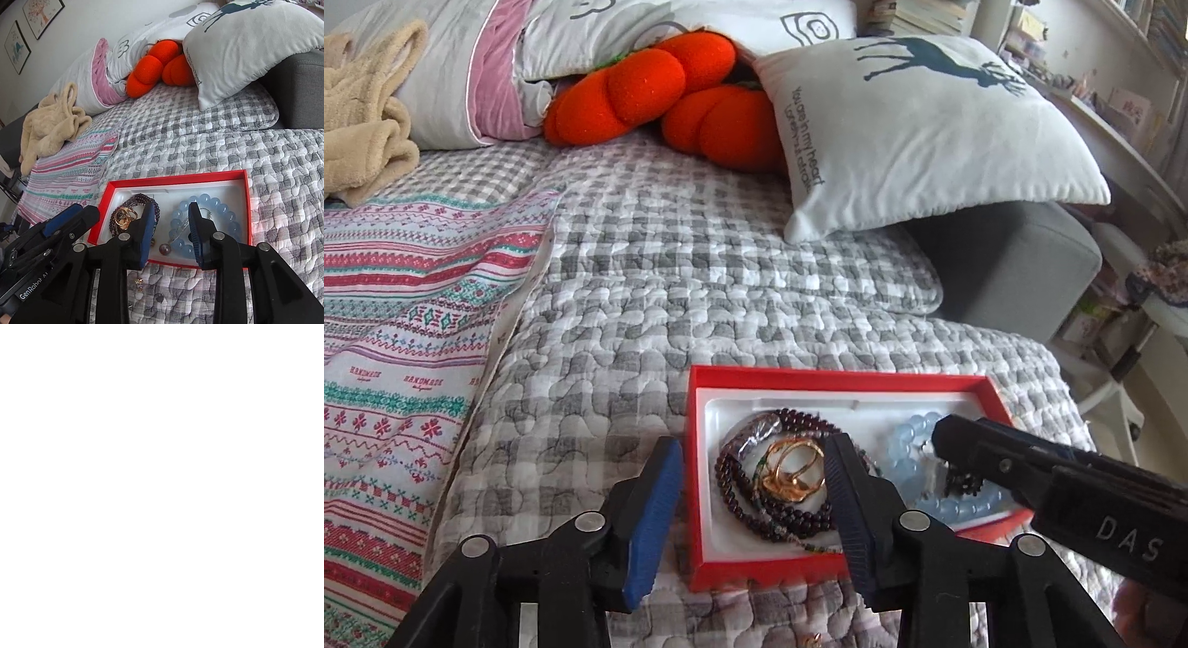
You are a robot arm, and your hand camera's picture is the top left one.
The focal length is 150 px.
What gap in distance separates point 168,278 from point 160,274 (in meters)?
0.011

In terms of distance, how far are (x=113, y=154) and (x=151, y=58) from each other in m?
0.427

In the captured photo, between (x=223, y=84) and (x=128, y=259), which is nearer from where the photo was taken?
(x=128, y=259)

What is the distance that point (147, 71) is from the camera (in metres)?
0.538

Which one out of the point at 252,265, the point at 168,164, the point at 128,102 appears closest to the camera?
the point at 252,265

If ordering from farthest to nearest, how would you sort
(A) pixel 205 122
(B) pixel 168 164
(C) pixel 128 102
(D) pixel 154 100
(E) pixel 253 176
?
(C) pixel 128 102
(D) pixel 154 100
(A) pixel 205 122
(B) pixel 168 164
(E) pixel 253 176

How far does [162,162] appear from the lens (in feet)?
0.916

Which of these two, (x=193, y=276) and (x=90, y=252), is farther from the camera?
(x=193, y=276)

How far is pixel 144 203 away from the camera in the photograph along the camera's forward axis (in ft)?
0.606

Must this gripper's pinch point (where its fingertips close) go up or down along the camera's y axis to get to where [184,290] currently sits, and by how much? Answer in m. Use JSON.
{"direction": "down", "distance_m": 0.102}

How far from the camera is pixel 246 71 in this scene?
0.761ft

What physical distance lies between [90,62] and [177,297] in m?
1.027

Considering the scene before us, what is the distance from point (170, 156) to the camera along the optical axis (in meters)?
0.280

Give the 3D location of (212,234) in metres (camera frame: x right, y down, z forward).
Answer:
(0.028, 0.041, 0.077)

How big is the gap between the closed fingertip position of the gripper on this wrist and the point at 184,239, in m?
0.035

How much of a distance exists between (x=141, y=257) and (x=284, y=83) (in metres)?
0.350

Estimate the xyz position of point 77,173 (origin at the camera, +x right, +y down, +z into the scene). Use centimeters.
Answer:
(-30.9, 4.1, 49.7)

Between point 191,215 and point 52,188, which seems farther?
point 52,188

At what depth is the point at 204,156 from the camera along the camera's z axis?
24.7 centimetres

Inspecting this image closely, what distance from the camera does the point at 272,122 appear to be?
9.91 inches

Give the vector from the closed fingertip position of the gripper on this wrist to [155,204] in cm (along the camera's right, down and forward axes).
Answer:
(-1.8, 0.8, 4.8)

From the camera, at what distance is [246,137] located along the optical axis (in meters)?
0.235

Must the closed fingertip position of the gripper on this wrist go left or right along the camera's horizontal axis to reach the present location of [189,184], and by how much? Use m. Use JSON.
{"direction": "right", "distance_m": 0.021}

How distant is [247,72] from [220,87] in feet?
0.233

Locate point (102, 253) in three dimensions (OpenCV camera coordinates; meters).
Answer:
(-0.033, 0.048, 0.067)

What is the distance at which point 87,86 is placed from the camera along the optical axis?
0.708 meters
